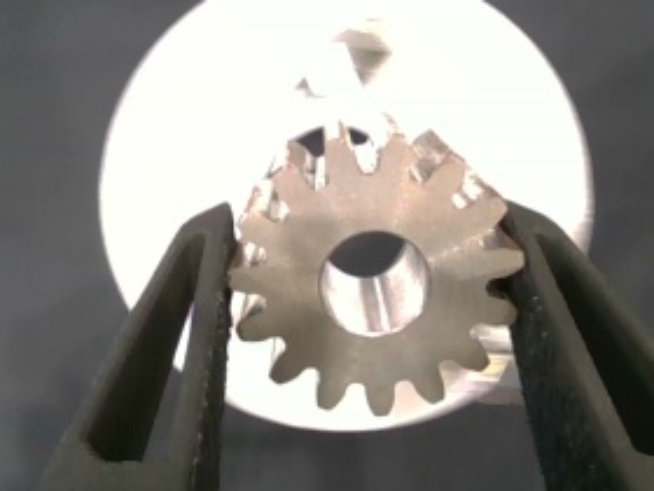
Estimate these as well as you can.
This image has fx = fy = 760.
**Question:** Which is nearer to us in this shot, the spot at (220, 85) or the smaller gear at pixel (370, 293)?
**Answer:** The smaller gear at pixel (370, 293).

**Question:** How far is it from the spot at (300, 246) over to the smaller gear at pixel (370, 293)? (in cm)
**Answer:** Approximately 2.0 centimeters.

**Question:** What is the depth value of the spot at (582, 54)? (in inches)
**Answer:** Approximately 8.3 inches.

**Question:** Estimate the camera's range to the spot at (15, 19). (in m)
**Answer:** Approximately 0.227 meters.

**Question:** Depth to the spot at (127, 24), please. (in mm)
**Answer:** Approximately 223 millimeters.

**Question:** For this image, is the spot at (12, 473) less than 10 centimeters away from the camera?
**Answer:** No.

